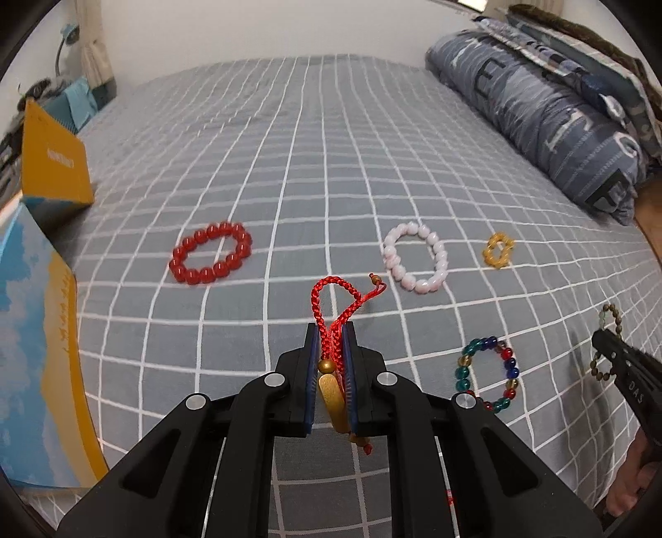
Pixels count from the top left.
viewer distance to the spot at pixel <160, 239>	0.22m
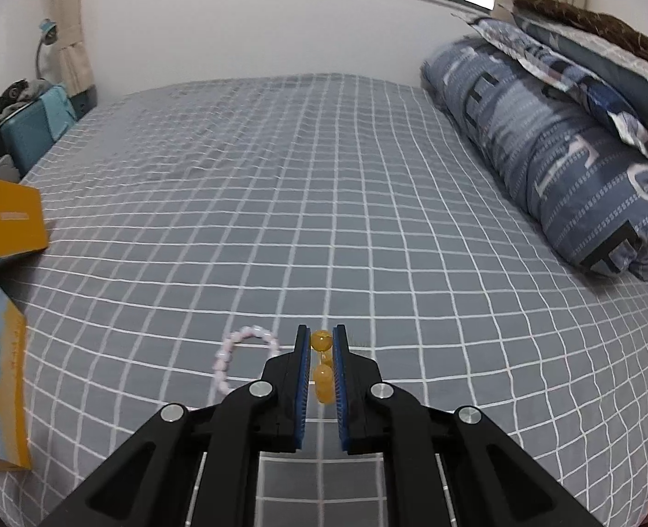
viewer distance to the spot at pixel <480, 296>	0.31m
